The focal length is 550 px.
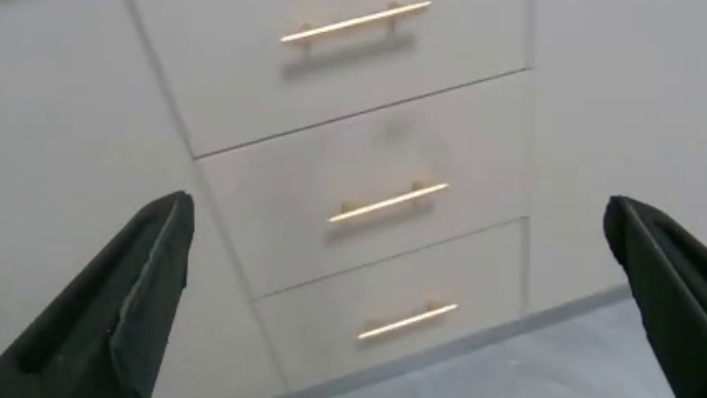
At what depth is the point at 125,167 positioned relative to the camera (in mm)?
602

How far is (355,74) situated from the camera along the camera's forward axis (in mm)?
616

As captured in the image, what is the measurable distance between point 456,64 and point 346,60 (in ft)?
0.444

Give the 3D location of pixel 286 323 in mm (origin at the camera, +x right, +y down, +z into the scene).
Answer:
(-98, 186, 806)

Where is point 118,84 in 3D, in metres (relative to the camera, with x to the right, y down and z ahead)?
(-0.234, -0.114, 0.552)

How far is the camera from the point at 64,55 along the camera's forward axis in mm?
523

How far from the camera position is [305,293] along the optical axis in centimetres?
78.1

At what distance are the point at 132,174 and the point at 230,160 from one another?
0.353ft

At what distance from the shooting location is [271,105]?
609 millimetres

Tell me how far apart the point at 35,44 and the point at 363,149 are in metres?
0.355

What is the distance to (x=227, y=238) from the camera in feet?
2.270

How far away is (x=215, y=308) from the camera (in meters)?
0.750

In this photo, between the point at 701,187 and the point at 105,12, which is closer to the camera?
the point at 105,12

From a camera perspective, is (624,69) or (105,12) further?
(624,69)

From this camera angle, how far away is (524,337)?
0.902 m

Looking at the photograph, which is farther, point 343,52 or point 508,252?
point 508,252

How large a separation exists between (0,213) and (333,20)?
41.3cm

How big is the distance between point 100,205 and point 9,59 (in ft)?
0.580

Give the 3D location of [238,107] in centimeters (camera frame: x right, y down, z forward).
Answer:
(-12.4, -9.9, 60.1)

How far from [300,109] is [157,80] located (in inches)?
6.01

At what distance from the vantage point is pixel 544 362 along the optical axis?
867 mm
